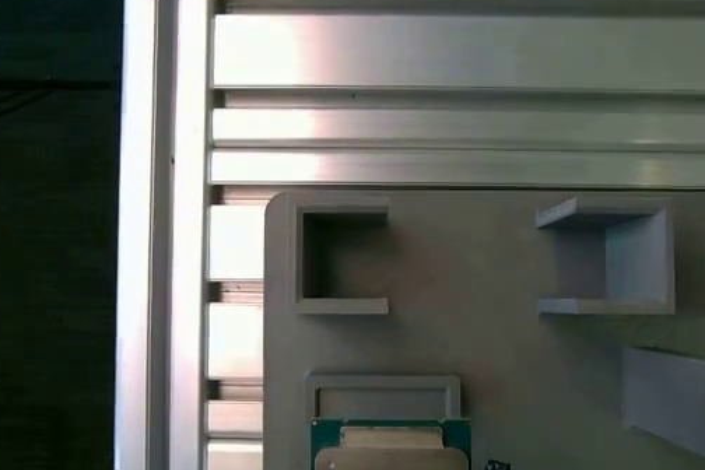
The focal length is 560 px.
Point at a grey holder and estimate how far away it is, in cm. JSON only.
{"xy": [613, 241], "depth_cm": 21.0}
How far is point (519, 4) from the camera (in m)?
0.229
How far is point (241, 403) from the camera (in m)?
0.225
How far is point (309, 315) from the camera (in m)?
0.219
